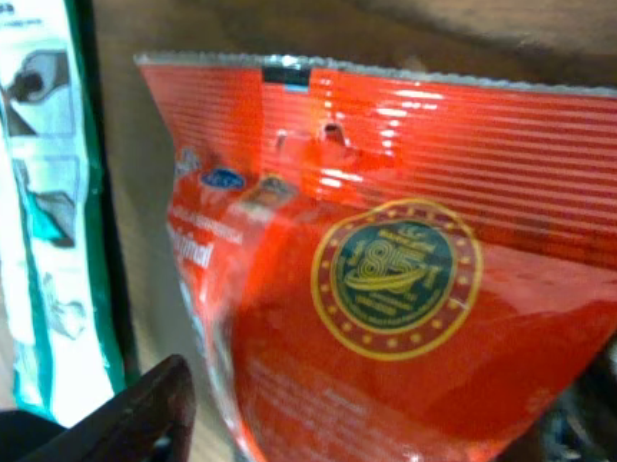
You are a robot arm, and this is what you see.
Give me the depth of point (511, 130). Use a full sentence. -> The z-distance from the camera to point (511, 130) is 3.3 inches.
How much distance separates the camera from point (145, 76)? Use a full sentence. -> As far as I can tell, point (145, 76) is 6.7 inches from the camera.
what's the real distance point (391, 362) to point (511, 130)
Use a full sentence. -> A straight line from point (391, 362) to point (511, 130) would be 1.9 inches long.
